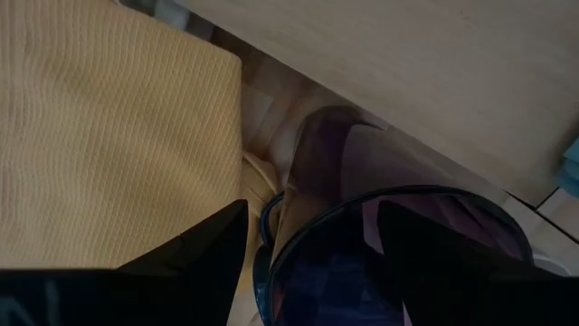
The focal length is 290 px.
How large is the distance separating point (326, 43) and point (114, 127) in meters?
0.131

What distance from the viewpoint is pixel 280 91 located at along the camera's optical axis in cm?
22.5

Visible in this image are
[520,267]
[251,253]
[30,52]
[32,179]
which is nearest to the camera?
[520,267]

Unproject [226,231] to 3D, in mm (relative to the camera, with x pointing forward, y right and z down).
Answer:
(80, -18, 18)

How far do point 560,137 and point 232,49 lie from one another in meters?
0.235

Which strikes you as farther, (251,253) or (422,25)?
(251,253)

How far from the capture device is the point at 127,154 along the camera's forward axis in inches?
6.84

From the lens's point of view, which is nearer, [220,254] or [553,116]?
[220,254]

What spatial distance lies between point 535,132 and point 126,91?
10.25 inches

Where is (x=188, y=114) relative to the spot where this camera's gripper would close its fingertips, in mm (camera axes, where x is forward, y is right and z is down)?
(65, -72, -50)

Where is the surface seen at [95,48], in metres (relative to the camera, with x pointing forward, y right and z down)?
(0.156, -0.106, -0.063)

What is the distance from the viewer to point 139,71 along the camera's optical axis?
16.1cm

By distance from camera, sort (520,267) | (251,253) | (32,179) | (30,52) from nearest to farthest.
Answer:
(520,267) → (30,52) → (32,179) → (251,253)

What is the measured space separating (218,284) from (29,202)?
0.180 metres

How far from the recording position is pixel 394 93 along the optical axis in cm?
18.4

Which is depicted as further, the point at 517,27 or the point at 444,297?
the point at 517,27

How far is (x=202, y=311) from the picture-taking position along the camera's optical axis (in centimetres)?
6.4

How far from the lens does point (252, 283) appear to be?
290 mm

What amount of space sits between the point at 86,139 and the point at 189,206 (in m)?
0.075

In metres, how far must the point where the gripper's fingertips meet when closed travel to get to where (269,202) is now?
0.135

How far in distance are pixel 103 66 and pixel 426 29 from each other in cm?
18.3

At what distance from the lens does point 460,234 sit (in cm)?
7.6

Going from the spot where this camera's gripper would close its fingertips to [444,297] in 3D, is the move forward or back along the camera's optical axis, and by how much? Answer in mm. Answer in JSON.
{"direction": "back", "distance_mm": 40}

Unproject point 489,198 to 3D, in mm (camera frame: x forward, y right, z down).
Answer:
(266, 182, 30)

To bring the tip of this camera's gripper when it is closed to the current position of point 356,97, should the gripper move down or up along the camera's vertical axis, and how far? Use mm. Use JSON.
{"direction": "up", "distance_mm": 62}

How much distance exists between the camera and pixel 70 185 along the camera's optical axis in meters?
0.174

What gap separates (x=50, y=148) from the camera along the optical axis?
168mm
